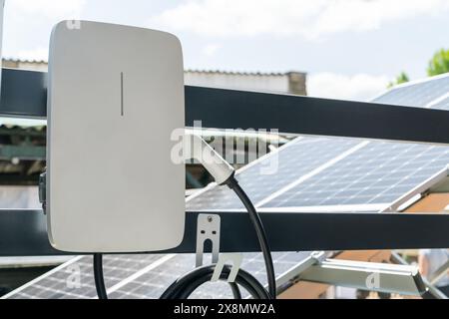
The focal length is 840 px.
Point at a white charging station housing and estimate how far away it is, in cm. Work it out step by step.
Position in the image: (115, 139)
Opposite edges: (113, 25), (117, 250)
Apparent span = sqrt((117 - 113)^2 + (250 - 25)^2) = 225 px
Actual span ≈ 35.0 cm
Distance from the camera = focal length * actual span / apparent span = 840 * 35.0 / 225 = 130.7 cm
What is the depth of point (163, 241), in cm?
131.8
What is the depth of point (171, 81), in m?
1.352
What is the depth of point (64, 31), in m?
1.309
